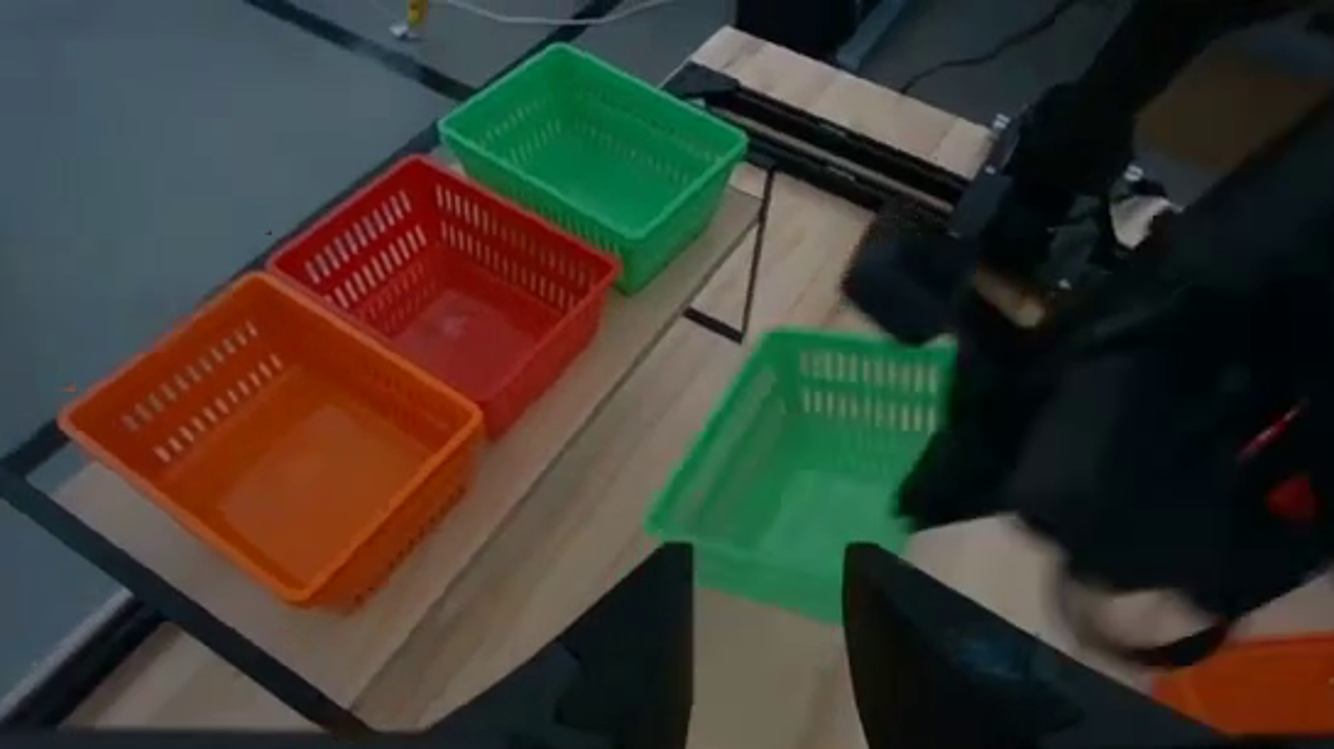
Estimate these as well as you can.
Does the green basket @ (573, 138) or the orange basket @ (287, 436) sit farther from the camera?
The green basket

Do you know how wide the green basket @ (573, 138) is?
Around 15.7 centimeters

